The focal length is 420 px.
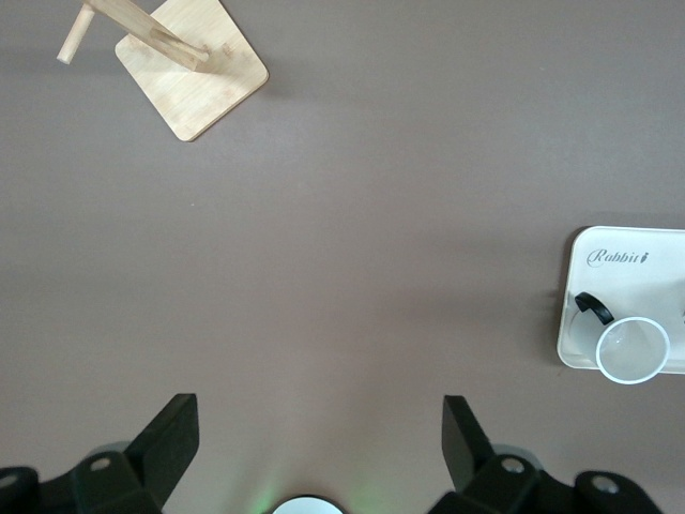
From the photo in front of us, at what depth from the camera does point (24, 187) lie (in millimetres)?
627

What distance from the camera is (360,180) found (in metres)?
0.606

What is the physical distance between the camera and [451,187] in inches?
23.74

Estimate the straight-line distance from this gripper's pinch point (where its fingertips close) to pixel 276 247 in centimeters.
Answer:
48.2

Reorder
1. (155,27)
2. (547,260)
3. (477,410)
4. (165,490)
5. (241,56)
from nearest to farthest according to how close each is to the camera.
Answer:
(165,490)
(155,27)
(241,56)
(547,260)
(477,410)

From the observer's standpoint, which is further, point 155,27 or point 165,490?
point 155,27

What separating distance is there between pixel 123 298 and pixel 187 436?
59.1 cm

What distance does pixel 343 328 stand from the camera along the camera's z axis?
0.650 m

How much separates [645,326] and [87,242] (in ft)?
2.725

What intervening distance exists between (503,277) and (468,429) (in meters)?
0.542

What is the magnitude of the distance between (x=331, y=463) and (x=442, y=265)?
382 millimetres

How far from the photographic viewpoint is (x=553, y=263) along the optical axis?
61.9cm

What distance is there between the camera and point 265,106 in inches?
23.28

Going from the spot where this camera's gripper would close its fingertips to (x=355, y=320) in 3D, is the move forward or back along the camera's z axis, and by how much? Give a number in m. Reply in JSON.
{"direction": "forward", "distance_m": 0.483}

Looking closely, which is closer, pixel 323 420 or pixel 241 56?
pixel 241 56

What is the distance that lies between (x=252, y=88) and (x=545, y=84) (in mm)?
409

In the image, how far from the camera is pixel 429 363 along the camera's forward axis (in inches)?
25.82

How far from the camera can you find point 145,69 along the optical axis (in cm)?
57.9

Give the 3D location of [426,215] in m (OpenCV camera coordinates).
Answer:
(0.119, -0.067, 0.612)

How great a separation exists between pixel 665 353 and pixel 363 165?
483 millimetres

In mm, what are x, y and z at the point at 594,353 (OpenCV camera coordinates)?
(347, 129, 575)

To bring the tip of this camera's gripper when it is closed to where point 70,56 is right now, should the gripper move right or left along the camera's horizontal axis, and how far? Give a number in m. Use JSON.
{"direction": "left", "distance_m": 0.238}

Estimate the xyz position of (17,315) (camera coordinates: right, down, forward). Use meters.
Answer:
(-0.532, 0.087, 0.666)

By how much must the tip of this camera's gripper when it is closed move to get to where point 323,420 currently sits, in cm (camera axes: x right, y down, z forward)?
(-2.6, 19.9, 51.7)

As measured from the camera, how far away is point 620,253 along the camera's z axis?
60.9cm

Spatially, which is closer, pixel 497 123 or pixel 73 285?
pixel 497 123

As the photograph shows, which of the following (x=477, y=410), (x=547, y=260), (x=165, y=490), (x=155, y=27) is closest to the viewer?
(x=165, y=490)
